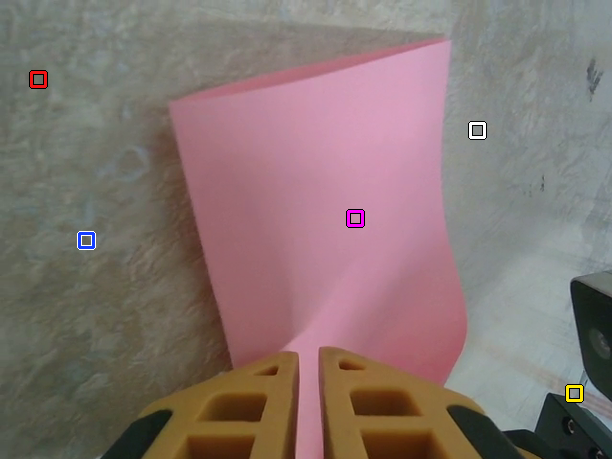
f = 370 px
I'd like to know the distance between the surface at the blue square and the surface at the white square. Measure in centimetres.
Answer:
The estimated distance from the surface at the white square to the surface at the blue square is 14.1 cm.
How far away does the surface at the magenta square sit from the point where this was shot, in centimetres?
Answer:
From the viewpoint of this photo, the surface at the magenta square is 10.9 cm away.
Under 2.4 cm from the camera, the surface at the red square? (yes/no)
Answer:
no
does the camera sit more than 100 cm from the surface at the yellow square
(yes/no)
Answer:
no
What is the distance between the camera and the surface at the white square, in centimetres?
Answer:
From where the picture was taken, the surface at the white square is about 14.8 cm away.
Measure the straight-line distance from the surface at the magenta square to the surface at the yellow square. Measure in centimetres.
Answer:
Measured point to point, the surface at the magenta square and the surface at the yellow square are 64.2 cm apart.
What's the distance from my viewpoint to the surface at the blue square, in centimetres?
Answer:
The depth at the surface at the blue square is 6.6 cm.
